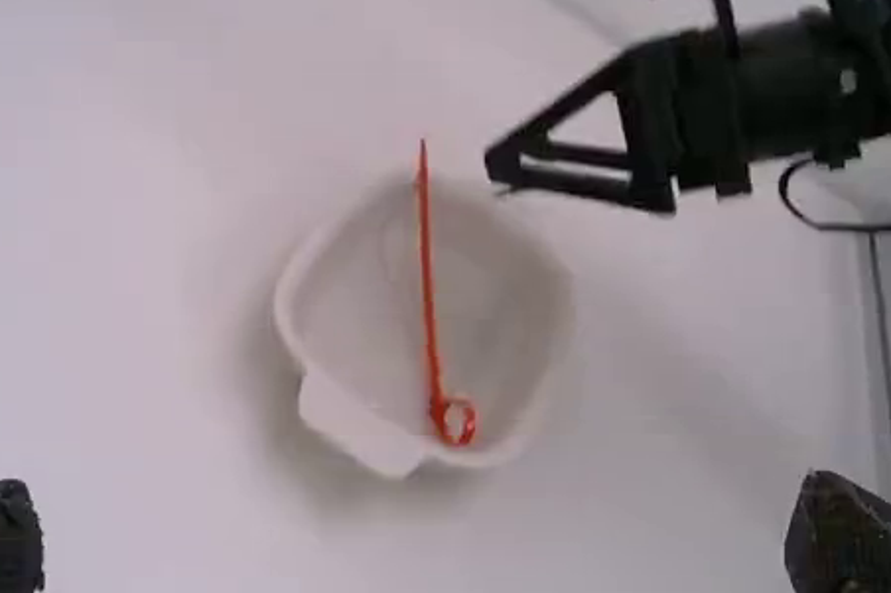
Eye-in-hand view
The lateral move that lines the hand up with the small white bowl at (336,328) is 4 centimeters to the left.
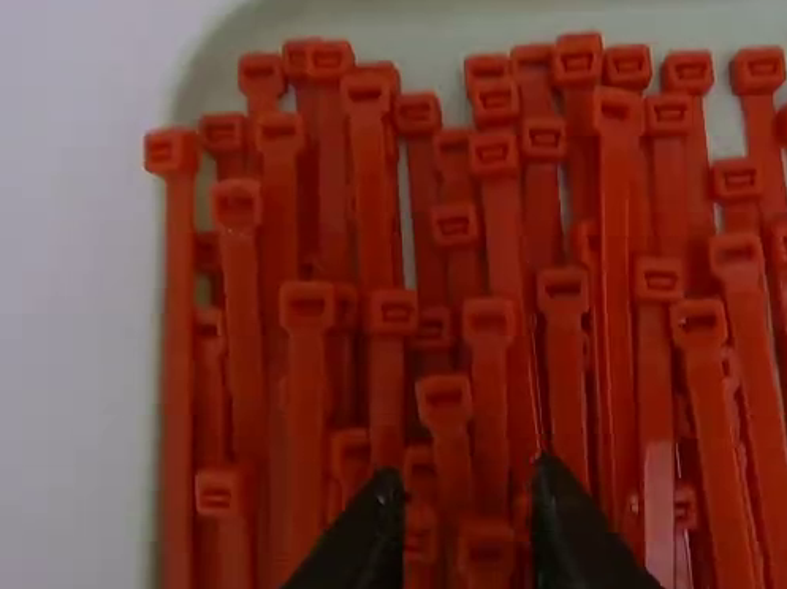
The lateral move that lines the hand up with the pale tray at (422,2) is 1 centimeter to the left.
